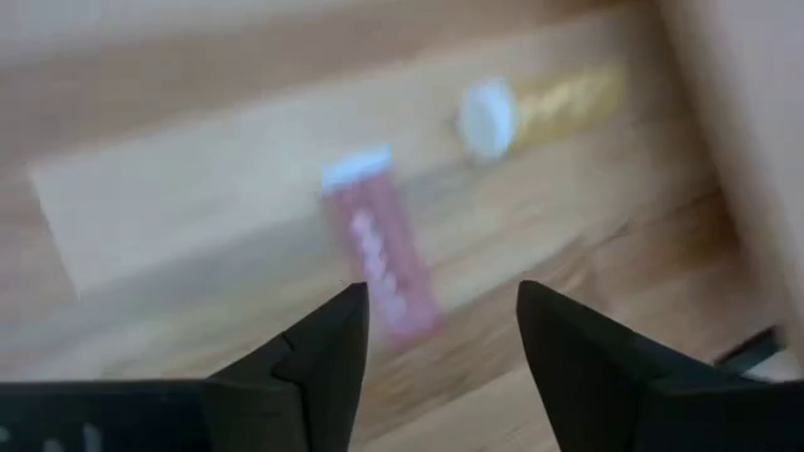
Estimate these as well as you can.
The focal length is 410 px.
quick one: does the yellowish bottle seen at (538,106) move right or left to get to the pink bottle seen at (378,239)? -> Left
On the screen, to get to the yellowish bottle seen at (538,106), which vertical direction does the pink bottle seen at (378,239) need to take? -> Up
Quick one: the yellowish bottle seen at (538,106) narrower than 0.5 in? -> No
